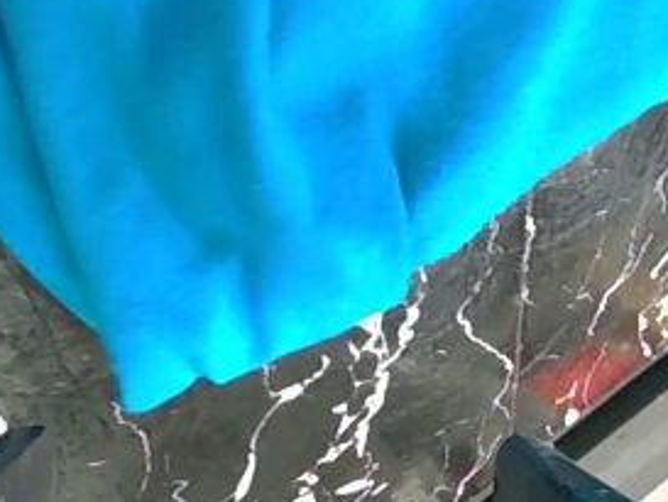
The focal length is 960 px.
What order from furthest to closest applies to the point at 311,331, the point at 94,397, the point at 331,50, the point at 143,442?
the point at 143,442, the point at 94,397, the point at 311,331, the point at 331,50

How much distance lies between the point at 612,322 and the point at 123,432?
20.4 cm

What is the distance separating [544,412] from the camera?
36.3 centimetres

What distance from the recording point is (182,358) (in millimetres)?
161

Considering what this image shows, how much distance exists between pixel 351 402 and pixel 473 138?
117mm

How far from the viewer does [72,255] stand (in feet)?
0.471

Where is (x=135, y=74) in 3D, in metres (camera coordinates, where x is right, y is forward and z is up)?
(-0.027, 0.129, 0.023)

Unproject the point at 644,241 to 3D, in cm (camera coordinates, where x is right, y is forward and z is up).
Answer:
(10.2, 32.1, 0.3)

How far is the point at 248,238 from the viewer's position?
14.8 cm

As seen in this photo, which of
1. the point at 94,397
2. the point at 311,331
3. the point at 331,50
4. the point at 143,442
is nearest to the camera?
the point at 331,50

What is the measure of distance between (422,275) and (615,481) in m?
0.278

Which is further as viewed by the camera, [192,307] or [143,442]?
[143,442]

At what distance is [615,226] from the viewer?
0.981 feet

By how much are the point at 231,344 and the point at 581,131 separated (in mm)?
75

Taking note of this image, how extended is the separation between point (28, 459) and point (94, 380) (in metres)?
0.061

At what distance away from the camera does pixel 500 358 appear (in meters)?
0.307

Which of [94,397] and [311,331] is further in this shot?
[94,397]

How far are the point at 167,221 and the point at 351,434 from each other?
0.484ft

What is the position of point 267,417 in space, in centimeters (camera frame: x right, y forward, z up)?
(-1.7, 24.1, -4.3)

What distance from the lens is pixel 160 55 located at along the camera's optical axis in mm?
129

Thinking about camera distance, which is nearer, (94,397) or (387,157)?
(387,157)

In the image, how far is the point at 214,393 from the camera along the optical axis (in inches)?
8.65

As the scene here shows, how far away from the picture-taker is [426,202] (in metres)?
0.165
